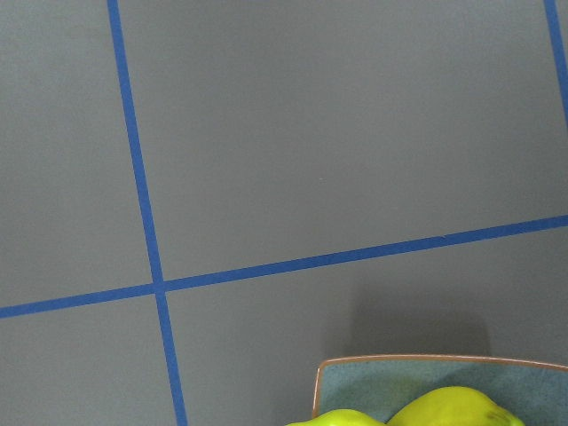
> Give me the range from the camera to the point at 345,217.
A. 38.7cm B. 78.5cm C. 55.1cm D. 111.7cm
A. 38.7cm
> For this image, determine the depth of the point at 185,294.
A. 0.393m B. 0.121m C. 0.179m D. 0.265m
A. 0.393m
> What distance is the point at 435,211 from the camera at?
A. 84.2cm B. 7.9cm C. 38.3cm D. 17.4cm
C. 38.3cm
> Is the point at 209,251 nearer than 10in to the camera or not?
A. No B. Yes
A. No
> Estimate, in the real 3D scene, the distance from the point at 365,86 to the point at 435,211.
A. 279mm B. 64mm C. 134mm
C. 134mm
